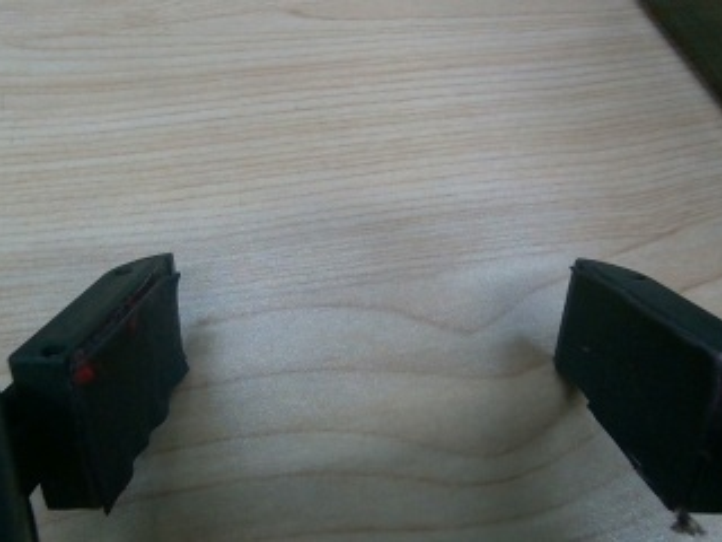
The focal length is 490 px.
### Along the viewing direction, how far away is the point at x=443, y=238? I need it in mm. Answer in a sentence.
The photo places the point at x=443, y=238 at a depth of 115 mm.

### For this image, is the point at x=43, y=292 less than 300 mm away from the camera?
yes

### Depth reading at the point at x=104, y=114? I need it in mm. Answer in a sentence.
The camera is separated from the point at x=104, y=114 by 126 mm.

### Assess if the point at x=210, y=450 is at a larger distance from the camera than the point at x=292, y=111.
no

### Where along the depth axis is the point at x=276, y=186, counting from the camera? I need it in mm. Answer in a sentence.
The point at x=276, y=186 appears at a camera distance of 119 mm.

### How far away from the viewer does the point at x=321, y=470 sit? I need it in mm. Answer in a sentence.
The range from the camera to the point at x=321, y=470 is 90 mm.

